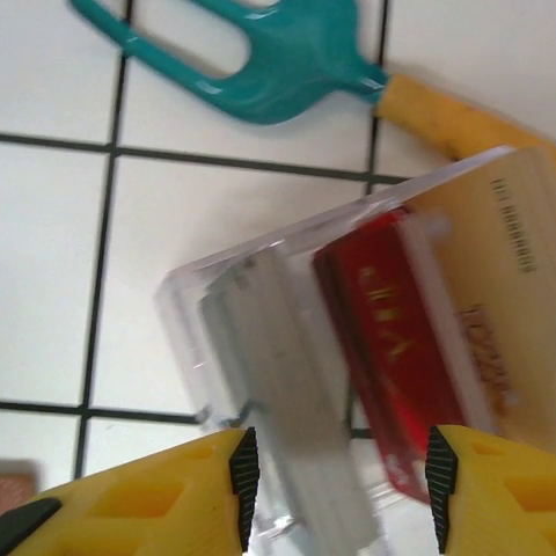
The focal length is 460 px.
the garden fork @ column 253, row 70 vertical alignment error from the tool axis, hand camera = Up: 7 cm.
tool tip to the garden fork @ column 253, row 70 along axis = 12 cm.
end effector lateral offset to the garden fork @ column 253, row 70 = Left: 3 cm.
